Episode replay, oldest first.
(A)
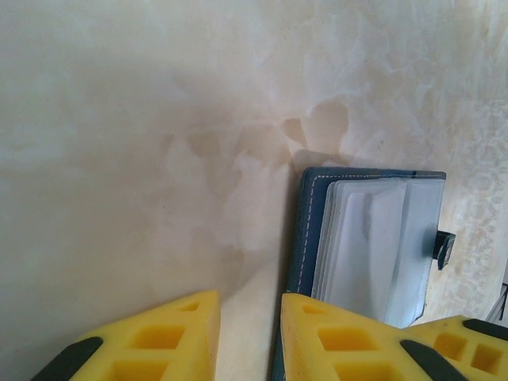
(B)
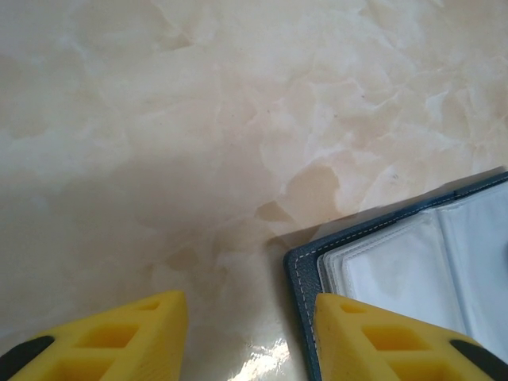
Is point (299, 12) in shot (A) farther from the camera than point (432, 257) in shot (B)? No.
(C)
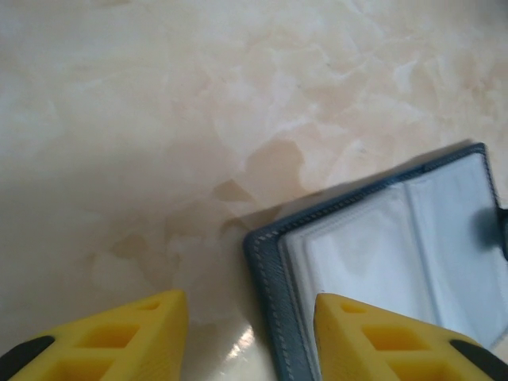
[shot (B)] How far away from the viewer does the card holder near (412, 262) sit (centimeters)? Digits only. 12.9
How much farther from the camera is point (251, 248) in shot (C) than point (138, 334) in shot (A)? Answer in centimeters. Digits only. 3.9
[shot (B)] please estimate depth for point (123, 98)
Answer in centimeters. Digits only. 10.2
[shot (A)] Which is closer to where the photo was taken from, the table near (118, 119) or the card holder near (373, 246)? table
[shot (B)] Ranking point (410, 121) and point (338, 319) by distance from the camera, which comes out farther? point (410, 121)
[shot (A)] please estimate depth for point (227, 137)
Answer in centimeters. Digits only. 8.9
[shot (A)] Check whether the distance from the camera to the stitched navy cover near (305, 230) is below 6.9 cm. No.
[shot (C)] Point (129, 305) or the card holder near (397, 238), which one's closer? point (129, 305)
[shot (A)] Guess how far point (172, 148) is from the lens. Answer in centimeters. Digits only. 7.8
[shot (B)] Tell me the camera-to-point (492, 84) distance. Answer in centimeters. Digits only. 18.3
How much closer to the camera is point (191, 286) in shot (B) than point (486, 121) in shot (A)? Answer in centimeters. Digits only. 18.1
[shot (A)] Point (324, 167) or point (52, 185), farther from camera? point (324, 167)
